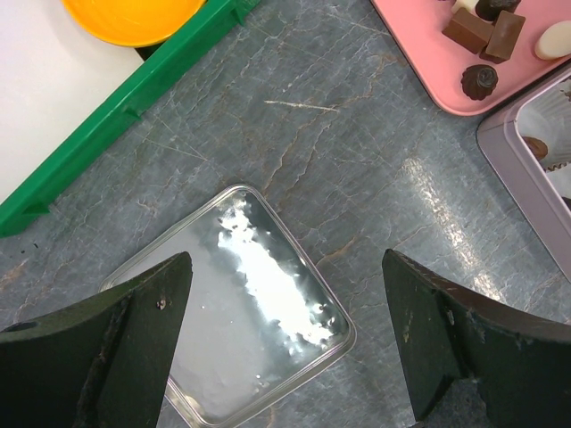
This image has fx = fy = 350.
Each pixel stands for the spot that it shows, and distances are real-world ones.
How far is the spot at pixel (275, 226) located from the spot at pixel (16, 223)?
0.228 m
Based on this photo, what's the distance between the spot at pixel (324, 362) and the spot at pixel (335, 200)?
0.153 m
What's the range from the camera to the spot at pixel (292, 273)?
0.324 m
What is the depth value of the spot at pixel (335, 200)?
0.319 m
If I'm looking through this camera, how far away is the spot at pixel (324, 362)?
0.329 m
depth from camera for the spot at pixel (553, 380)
0.055 m
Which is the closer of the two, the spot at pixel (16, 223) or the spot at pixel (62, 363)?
the spot at pixel (62, 363)
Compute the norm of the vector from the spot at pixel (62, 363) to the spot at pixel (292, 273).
0.263 m
